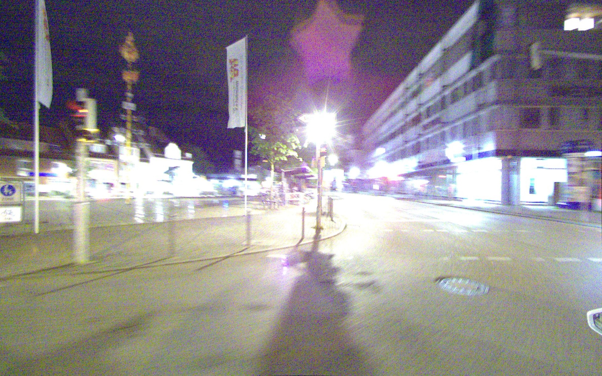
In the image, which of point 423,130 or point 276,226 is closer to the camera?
point 276,226

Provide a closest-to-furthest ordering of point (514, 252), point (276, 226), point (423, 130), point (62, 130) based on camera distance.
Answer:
point (514, 252)
point (276, 226)
point (423, 130)
point (62, 130)

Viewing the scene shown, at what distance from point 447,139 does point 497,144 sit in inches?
322

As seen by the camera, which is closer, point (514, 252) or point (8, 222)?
point (514, 252)

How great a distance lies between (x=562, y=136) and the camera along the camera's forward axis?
74.0 ft

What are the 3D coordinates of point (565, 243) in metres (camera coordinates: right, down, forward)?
(6.71, 1.31, 7.90)

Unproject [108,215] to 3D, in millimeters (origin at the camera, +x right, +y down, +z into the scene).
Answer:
(-8183, 1016, 12926)

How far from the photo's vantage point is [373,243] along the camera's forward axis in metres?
8.09

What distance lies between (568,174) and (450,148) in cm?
1078

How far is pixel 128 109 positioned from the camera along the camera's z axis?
25.7 metres

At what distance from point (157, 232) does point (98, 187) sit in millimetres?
52904

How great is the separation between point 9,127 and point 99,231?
50.1m

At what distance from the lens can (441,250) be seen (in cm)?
713

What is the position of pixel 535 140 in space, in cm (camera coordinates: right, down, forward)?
(1705, -348, 2267)

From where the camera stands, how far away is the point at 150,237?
27.4 ft

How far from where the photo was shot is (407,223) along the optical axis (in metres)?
11.8

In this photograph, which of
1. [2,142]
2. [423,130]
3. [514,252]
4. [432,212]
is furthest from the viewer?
[2,142]

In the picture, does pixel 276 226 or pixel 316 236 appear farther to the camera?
pixel 276 226

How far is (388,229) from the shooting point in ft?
33.9

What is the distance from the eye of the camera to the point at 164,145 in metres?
62.4

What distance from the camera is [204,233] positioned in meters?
8.88

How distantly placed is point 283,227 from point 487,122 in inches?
848

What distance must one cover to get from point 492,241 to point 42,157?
57357 mm
